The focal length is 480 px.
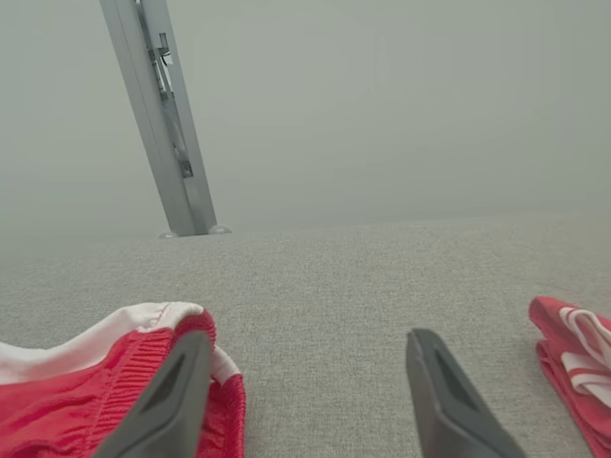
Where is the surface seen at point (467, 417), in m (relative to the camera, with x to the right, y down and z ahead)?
(0.027, 0.032, 0.079)

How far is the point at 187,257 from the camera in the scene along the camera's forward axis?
0.387m

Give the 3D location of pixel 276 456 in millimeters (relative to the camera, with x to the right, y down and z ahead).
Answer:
(-13, 98, 201)

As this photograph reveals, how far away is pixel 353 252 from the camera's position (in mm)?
368

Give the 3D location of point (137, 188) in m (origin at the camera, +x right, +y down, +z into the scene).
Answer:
(-0.236, -0.055, 0.672)

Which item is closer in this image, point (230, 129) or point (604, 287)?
point (604, 287)

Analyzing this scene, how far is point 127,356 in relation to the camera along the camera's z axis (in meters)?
0.181

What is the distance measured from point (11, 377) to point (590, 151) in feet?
2.105

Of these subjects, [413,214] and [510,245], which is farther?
[413,214]

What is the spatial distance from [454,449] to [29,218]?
30.30 inches

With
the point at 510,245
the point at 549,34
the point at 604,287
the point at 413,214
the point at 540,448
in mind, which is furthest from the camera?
the point at 413,214

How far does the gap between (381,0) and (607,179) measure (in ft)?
1.180

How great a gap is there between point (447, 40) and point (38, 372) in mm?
529

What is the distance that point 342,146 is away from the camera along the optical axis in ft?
2.071

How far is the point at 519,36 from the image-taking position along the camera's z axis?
55.2 centimetres

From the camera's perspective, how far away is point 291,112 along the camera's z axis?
618 millimetres

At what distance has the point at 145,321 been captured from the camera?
0.642 ft

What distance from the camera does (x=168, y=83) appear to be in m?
0.618

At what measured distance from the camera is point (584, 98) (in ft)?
1.881

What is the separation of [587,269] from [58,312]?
35.8cm

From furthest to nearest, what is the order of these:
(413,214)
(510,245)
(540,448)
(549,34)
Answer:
1. (413,214)
2. (549,34)
3. (510,245)
4. (540,448)

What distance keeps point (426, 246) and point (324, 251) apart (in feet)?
0.253
